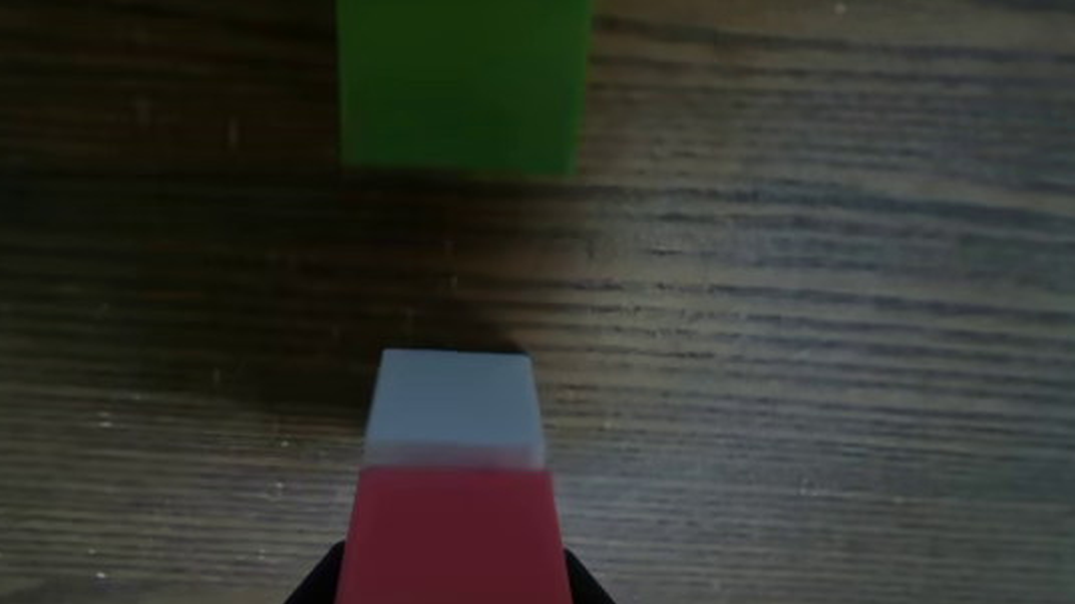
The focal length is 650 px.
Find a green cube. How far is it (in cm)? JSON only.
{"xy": [462, 73], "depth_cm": 6.6}
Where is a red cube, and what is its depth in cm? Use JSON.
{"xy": [456, 564], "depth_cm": 7.8}
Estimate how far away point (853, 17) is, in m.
0.09
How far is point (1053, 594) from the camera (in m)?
0.14
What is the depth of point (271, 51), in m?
0.09
